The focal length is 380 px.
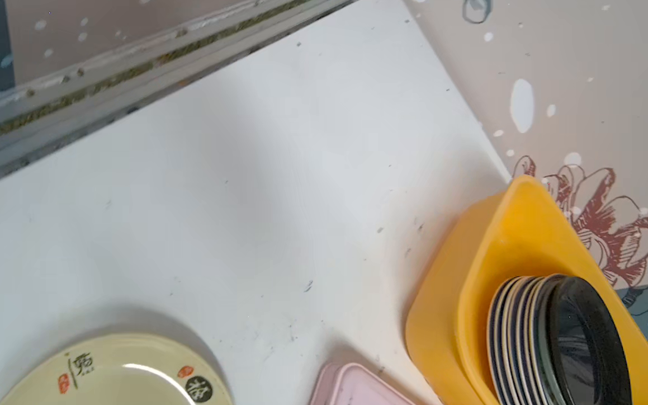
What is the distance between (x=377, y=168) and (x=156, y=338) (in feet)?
0.907

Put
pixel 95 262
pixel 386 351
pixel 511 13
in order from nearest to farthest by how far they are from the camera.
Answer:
pixel 95 262 < pixel 386 351 < pixel 511 13

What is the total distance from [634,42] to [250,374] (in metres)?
0.506

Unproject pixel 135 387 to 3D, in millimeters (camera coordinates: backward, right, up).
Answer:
(-210, -116, -107)

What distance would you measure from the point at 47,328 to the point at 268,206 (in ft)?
0.594

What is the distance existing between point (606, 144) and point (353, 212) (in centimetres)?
34.9

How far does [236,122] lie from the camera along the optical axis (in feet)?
1.055

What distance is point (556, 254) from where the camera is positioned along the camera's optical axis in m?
0.483

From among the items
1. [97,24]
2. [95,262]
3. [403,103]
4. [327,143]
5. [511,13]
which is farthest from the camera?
[511,13]

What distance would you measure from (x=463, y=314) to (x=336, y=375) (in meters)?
0.107

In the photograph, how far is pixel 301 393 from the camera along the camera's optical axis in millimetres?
284

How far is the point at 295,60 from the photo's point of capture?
389 mm

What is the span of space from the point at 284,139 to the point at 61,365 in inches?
9.54

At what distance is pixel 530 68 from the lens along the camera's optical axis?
0.529 meters

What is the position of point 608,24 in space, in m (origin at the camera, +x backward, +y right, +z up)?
(-0.479, 0.292, 0.173)

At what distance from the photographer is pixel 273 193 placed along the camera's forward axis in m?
0.324

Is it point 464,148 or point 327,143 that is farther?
point 464,148

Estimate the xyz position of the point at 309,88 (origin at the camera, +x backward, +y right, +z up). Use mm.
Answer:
(-390, -18, 106)

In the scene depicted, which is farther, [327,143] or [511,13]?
[511,13]

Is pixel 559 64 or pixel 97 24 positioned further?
pixel 559 64

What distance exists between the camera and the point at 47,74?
0.272 metres

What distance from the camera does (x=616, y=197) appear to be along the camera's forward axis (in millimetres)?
553

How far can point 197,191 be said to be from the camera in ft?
0.918
